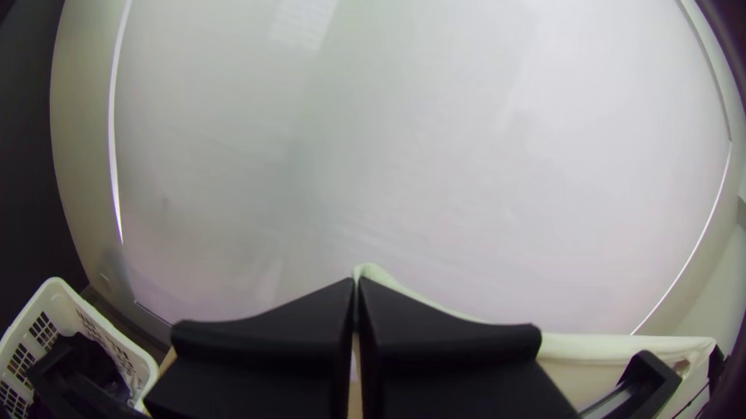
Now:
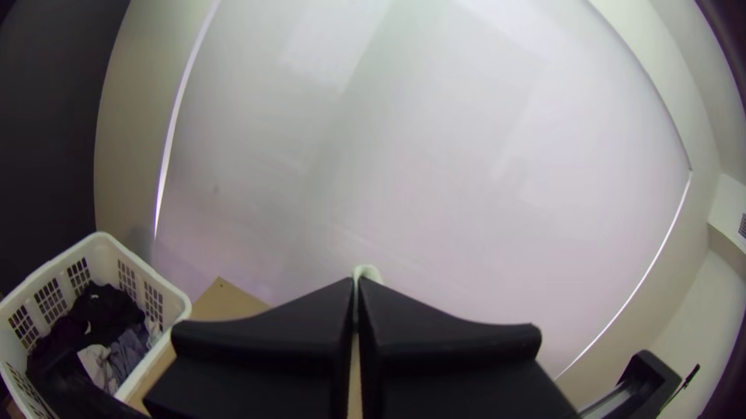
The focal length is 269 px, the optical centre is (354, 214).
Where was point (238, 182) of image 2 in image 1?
[198, 192]
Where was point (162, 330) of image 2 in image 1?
[142, 387]
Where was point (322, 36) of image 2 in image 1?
out of view
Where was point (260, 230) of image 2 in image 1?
[238, 255]
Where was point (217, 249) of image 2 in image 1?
[191, 277]
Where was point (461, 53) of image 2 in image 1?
out of view
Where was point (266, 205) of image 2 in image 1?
[239, 221]
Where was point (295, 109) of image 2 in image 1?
[262, 73]
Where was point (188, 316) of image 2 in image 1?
hidden
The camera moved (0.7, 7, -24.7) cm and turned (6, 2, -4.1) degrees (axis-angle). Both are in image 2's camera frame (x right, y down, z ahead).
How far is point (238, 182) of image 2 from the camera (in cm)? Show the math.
In image 1: (198, 192)
Lens distortion: too large to triangulate
Depth ≈ 69.3 cm
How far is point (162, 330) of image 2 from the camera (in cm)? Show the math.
In image 1: (142, 387)
Lens distortion: too large to triangulate
Depth ≈ 55.3 cm
